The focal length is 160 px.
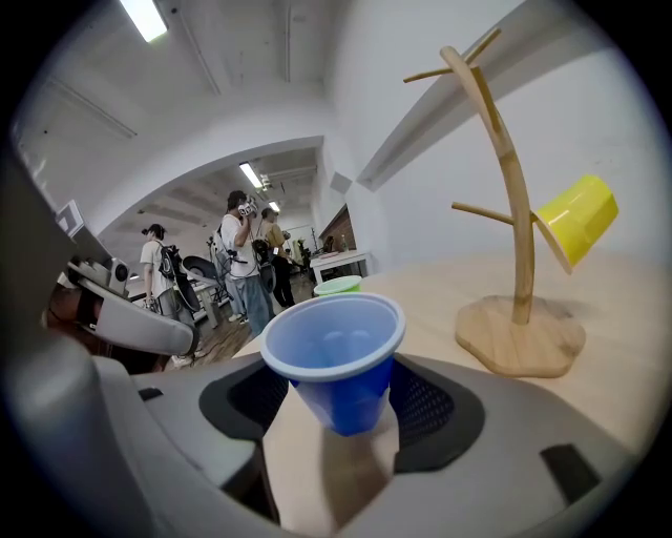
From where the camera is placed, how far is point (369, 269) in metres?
1.59

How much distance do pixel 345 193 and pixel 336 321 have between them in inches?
77.26

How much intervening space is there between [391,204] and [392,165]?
1.085ft

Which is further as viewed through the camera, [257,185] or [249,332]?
[257,185]

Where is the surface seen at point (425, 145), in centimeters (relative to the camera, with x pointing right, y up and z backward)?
(53.3, 75.3, -72.8)

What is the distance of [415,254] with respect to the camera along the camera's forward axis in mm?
1164

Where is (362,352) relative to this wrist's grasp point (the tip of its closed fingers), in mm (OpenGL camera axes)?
(26, -7, -3)

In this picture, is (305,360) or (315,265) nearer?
(305,360)

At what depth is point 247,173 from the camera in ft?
9.36

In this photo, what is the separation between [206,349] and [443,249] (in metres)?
2.84

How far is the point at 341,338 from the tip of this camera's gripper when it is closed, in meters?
0.01

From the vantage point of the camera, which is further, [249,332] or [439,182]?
[249,332]

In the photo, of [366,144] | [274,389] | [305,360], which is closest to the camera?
[274,389]

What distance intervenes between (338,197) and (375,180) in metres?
1.22

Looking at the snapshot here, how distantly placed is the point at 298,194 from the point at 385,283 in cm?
520.6

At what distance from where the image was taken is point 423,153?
77.1cm

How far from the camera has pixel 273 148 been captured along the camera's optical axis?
4.885 ft

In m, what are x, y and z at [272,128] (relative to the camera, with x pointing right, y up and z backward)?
(-0.723, 1.606, -1.358)

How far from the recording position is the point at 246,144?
1336 millimetres

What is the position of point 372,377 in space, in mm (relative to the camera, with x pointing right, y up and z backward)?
(18, -55, -71)

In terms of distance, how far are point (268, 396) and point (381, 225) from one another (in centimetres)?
166.9

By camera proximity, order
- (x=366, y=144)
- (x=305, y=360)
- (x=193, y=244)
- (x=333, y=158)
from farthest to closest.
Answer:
1. (x=193, y=244)
2. (x=333, y=158)
3. (x=366, y=144)
4. (x=305, y=360)

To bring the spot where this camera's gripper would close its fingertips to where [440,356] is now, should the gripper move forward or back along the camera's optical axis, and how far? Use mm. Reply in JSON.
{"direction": "forward", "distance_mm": 29}

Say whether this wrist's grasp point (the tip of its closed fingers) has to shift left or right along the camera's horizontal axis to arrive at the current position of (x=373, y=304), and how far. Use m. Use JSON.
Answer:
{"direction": "right", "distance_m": 0.032}

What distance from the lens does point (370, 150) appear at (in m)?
1.07

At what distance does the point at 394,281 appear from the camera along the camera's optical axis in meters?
0.44

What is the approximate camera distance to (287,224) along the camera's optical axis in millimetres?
4952
